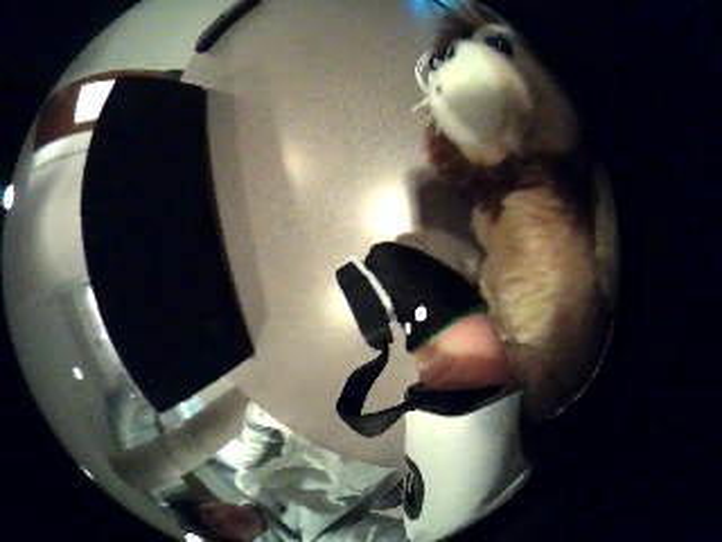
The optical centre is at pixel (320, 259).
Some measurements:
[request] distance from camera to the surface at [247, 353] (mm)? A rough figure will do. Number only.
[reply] 198
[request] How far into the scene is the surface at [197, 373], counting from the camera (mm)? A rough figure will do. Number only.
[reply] 145
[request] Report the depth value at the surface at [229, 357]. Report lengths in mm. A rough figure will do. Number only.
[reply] 179
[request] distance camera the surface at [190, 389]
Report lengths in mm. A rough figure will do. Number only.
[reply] 135
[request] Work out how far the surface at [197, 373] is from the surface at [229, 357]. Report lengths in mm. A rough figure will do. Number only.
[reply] 43
